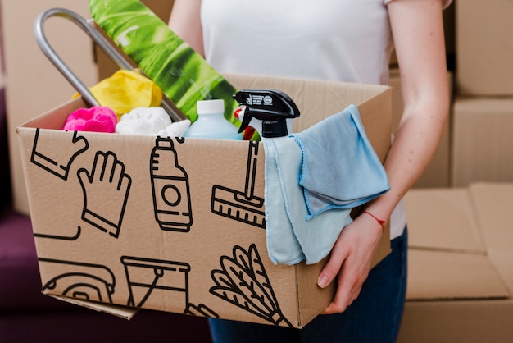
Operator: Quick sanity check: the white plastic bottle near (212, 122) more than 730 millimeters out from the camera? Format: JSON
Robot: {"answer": true}
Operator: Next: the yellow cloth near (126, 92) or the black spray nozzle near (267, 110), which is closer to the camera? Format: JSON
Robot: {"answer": "black spray nozzle"}
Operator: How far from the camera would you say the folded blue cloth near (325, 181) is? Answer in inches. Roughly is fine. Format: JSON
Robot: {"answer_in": 57}
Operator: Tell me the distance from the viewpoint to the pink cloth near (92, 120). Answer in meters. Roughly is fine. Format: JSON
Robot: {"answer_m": 1.56}
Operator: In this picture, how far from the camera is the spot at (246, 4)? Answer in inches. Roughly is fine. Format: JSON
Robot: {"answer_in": 69}
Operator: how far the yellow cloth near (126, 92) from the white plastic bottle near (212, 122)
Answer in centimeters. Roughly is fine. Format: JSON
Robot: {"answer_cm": 22}
